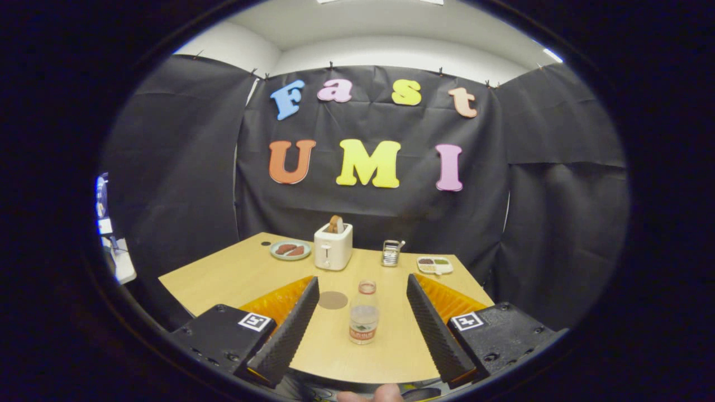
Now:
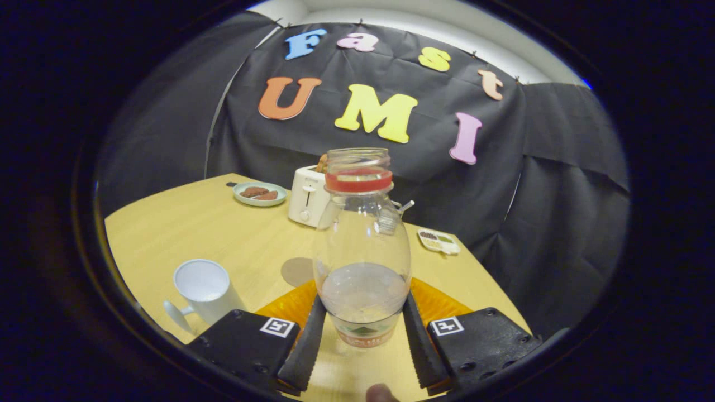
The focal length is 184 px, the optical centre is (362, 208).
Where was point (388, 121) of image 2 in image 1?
[379, 171]
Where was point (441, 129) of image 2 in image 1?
[426, 166]
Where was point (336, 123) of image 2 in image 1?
[337, 181]
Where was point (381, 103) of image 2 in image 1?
[370, 154]
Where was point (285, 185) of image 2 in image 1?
[308, 239]
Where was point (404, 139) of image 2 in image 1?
[396, 184]
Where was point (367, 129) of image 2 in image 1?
[364, 182]
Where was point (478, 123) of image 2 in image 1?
[458, 149]
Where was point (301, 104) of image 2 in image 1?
[305, 167]
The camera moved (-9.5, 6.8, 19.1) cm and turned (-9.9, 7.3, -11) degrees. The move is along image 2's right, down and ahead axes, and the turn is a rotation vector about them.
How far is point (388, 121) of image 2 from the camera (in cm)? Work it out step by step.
Same point in image 1: (379, 171)
Lens distortion: too large to triangulate
Estimated depth: about 76.0 cm
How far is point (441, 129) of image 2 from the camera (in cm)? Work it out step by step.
Same point in image 1: (426, 166)
Lens distortion: too large to triangulate
Estimated depth: about 75.5 cm
